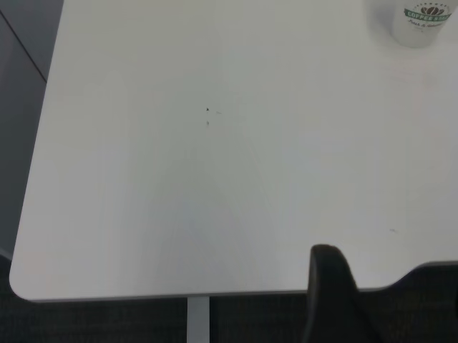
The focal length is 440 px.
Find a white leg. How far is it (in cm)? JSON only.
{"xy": [197, 305], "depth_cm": 128.5}
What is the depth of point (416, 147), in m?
0.53
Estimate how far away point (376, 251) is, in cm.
47.8
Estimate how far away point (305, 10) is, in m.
0.64
